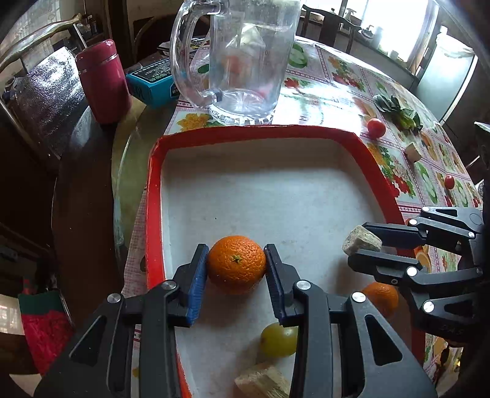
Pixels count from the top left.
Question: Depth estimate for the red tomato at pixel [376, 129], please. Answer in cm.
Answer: 21.1 centimetres

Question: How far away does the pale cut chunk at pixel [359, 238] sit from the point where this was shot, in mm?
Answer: 110 millimetres

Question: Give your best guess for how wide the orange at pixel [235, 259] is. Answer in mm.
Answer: 33 millimetres

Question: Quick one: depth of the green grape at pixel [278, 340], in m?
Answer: 0.086 metres

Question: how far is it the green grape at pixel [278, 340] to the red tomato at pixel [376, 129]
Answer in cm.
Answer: 29.5 centimetres

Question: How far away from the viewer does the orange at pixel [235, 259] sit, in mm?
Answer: 100 millimetres

